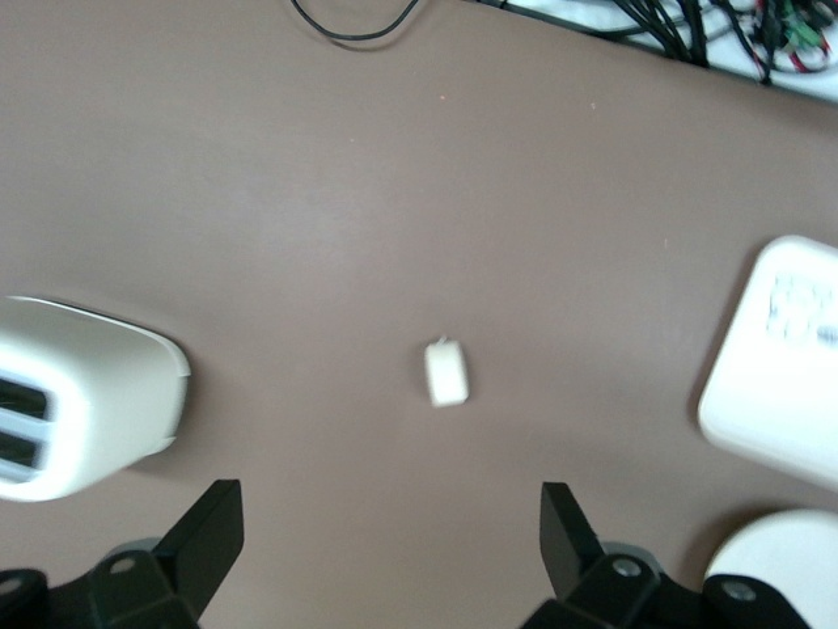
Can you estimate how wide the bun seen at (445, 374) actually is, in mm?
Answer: roughly 41 mm
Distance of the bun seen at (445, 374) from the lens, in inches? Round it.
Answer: roughly 20 in
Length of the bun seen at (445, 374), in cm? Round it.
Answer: roughly 7 cm
